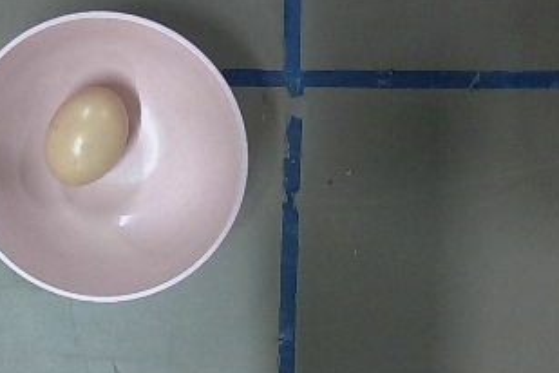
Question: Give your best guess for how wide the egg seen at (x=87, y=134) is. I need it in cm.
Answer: Close to 4.5 cm.

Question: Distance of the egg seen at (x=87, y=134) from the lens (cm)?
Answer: Estimated at 45.6 cm.

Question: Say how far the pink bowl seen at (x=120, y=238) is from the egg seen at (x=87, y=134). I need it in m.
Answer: About 0.064 m apart.

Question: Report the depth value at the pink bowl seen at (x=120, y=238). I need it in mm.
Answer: Roughly 482 mm.

